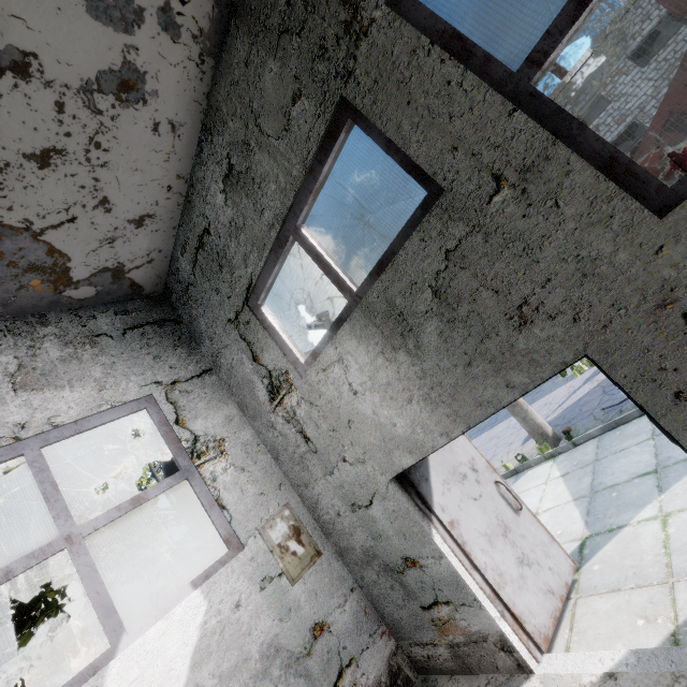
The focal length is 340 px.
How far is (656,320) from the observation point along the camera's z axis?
2.11 m

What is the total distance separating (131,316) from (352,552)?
4934 millimetres

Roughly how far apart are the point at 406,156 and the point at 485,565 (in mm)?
4165

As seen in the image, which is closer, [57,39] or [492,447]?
[57,39]

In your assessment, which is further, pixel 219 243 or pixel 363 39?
pixel 219 243

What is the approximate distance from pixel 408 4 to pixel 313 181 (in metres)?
1.51

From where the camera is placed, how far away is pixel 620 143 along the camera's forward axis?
1265 inches

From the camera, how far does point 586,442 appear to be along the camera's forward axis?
7016 millimetres

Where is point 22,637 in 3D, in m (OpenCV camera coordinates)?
(-5.51, 5.03, 5.88)

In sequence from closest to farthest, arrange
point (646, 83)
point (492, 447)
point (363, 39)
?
point (363, 39)
point (492, 447)
point (646, 83)

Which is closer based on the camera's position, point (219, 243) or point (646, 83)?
point (219, 243)

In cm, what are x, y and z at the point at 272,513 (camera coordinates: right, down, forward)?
(-99, 237, 478)

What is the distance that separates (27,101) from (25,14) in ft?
2.20

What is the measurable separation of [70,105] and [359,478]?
195 inches

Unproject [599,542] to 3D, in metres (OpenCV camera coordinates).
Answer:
(3.25, 2.53, 4.37)

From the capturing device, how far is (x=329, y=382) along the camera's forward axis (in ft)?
13.3

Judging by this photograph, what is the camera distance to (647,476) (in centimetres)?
481

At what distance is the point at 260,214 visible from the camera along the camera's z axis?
4055 mm

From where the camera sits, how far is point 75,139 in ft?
11.8

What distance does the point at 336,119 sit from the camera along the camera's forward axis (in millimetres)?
3160

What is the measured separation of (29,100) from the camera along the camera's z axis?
314 centimetres

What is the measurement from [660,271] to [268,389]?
422 centimetres

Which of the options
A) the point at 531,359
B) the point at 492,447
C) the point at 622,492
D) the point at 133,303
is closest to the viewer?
the point at 531,359
